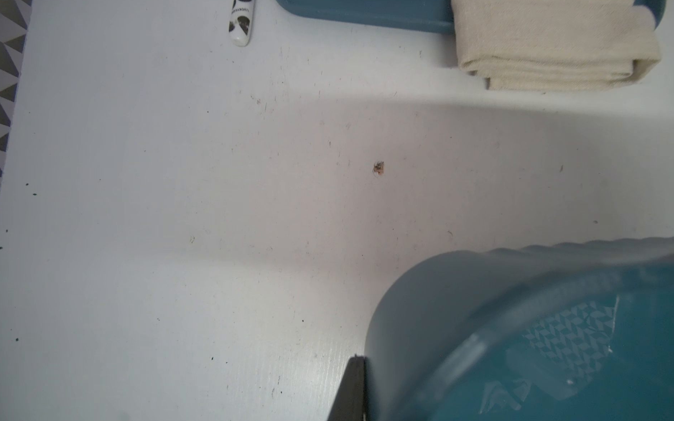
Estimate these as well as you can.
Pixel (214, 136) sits 8.6in from the camera.
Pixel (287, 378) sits 7.5in from the camera.
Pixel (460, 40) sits 7.0in from the camera.
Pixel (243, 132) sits 8.5in from the camera.
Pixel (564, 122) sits 7.5in from the camera.
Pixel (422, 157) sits 7.7in from the camera.
